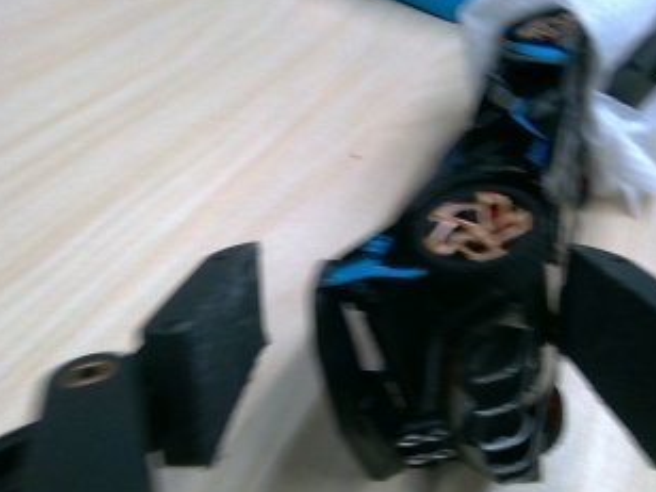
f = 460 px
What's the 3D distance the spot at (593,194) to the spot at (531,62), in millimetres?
82 millimetres
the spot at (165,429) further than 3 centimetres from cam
yep
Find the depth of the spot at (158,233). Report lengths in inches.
6.4 inches
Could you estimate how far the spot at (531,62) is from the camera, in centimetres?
12.0 centimetres
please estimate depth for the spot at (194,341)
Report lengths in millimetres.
66 millimetres
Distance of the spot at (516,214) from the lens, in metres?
0.079 metres
